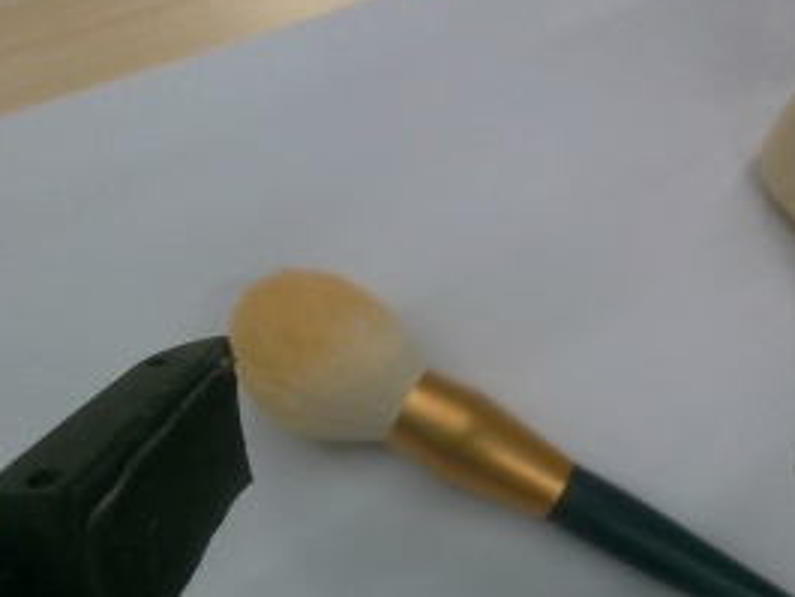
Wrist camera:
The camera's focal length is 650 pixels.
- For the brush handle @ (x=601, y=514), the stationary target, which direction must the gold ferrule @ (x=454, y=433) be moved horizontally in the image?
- Right
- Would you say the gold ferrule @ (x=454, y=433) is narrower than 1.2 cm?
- No
